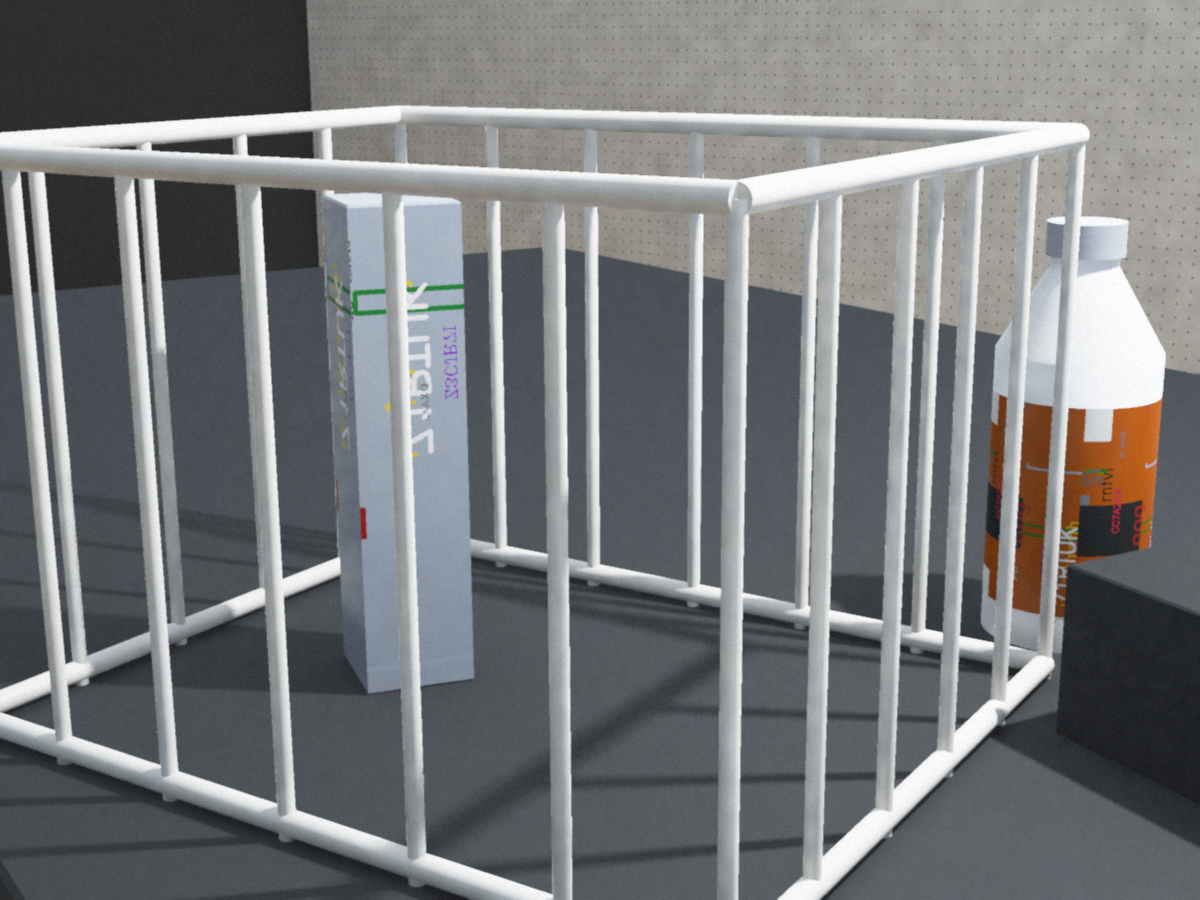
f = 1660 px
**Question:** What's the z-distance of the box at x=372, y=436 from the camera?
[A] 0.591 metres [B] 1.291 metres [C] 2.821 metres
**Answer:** [A] 0.591 metres

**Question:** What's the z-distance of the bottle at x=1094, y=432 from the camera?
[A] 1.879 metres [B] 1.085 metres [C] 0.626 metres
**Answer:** [C] 0.626 metres

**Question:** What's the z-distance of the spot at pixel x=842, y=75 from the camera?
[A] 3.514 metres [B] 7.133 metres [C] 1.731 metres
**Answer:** [A] 3.514 metres

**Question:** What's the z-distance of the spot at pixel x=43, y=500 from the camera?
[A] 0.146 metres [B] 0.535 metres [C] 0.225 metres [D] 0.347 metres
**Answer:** [B] 0.535 metres

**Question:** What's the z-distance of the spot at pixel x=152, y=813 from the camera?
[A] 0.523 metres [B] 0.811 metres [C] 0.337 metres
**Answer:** [A] 0.523 metres

